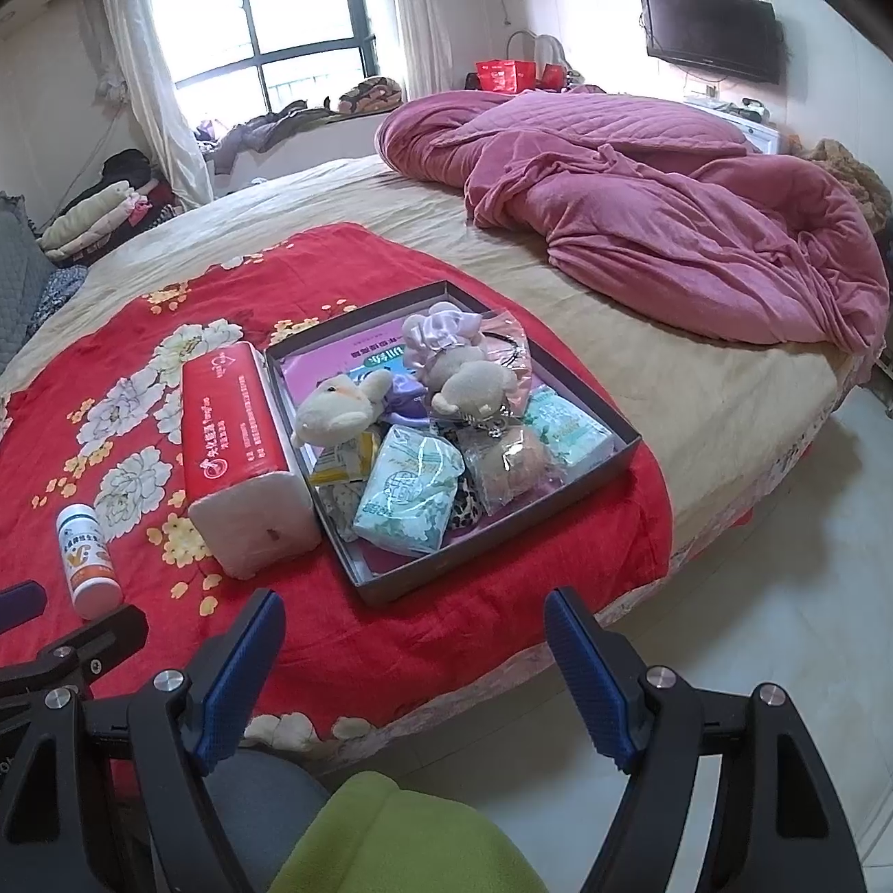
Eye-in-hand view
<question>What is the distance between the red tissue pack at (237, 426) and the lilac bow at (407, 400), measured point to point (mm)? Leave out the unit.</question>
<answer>118</answer>
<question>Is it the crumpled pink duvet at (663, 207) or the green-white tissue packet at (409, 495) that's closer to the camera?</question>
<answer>green-white tissue packet</answer>
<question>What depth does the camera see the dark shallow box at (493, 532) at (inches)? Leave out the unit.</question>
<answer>10.0</answer>
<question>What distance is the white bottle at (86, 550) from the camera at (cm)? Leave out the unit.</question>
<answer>27.4</answer>
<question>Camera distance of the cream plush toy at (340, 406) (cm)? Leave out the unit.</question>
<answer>24.4</answer>
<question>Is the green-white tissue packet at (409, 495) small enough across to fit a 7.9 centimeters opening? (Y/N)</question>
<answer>Y</answer>
